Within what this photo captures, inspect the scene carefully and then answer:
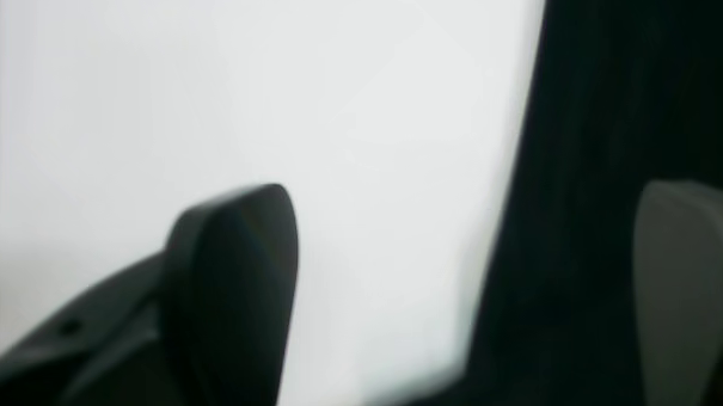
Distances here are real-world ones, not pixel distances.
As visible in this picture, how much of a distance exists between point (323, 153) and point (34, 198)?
0.419ft

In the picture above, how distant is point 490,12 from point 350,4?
53 mm

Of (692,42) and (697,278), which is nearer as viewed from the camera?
(697,278)

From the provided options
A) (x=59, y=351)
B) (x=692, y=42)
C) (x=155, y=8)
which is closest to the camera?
(x=59, y=351)

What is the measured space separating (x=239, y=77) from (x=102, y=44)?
0.066m

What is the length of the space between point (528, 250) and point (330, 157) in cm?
8.0

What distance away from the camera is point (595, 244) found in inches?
7.51

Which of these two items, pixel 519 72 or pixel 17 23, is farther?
pixel 17 23

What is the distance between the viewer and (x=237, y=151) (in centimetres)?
25.7

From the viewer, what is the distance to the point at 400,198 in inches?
8.83

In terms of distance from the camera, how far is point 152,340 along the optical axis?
80mm

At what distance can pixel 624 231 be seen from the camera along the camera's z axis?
7.38 inches

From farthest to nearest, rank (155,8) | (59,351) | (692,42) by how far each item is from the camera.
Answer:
1. (155,8)
2. (692,42)
3. (59,351)

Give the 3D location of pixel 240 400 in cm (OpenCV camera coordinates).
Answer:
(-1.7, 2.8, 9.4)

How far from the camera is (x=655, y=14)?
0.633 feet

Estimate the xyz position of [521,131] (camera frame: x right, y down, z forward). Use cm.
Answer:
(5.2, -2.3, 20.8)

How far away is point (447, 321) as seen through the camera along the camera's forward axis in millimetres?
211

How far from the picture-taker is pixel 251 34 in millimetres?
262

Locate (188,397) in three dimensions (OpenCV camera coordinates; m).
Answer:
(-0.021, 0.025, 0.086)

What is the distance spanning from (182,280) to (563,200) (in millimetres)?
141

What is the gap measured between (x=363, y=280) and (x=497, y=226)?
5.1 cm

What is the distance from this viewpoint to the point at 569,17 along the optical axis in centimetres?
20.6

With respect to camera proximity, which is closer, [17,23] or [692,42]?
[692,42]
